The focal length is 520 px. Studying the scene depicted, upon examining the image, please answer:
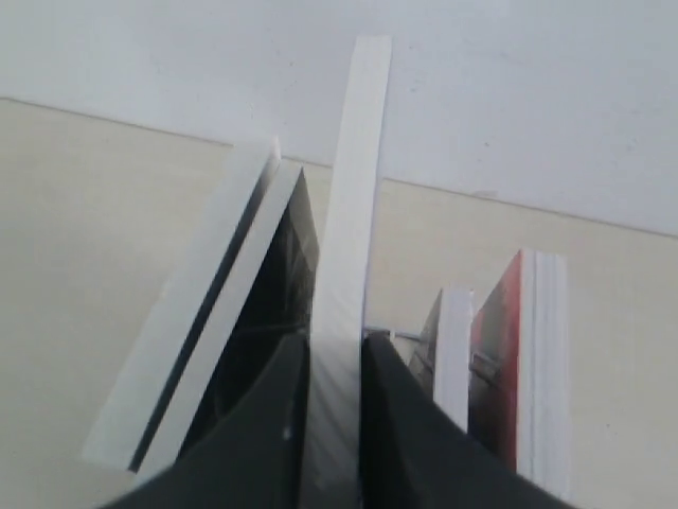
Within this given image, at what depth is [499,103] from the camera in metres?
0.38

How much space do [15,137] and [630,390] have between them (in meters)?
0.60

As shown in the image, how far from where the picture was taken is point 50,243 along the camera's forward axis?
18.32 inches

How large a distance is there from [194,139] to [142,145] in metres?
0.05

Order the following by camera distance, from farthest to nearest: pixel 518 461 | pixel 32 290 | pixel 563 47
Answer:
pixel 32 290 → pixel 563 47 → pixel 518 461

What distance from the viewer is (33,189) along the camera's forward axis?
0.50 metres

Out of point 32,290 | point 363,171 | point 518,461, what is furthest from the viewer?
point 32,290

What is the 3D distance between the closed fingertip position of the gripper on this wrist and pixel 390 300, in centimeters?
31.0

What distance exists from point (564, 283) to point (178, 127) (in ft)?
1.38

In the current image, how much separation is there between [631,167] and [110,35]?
0.43m

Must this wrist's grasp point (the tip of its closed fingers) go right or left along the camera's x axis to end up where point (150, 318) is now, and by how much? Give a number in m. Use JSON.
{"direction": "left", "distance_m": 0.066}

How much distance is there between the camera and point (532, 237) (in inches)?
17.87

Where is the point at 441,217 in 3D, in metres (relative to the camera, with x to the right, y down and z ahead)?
(0.094, -0.013, 0.468)

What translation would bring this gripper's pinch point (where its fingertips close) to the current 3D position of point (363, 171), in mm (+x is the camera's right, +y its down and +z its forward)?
(7, -47, 8)

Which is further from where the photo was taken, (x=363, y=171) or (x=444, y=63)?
(x=444, y=63)

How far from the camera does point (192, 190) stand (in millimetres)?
491

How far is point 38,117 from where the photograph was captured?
551mm

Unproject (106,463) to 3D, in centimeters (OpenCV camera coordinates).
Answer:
(-7.2, 7.2, 16.4)

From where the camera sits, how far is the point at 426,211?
47.2 centimetres

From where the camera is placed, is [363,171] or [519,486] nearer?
[519,486]

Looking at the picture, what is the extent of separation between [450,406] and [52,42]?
470 mm

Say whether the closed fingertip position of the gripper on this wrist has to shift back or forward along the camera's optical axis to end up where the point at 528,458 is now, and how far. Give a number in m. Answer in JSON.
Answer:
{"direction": "forward", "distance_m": 0.039}

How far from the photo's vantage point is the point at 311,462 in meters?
0.10

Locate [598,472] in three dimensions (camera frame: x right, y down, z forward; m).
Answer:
(0.175, 0.161, 0.353)

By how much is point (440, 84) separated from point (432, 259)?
0.14 meters

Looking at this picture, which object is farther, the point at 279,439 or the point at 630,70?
the point at 630,70

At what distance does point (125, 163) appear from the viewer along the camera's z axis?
0.51m
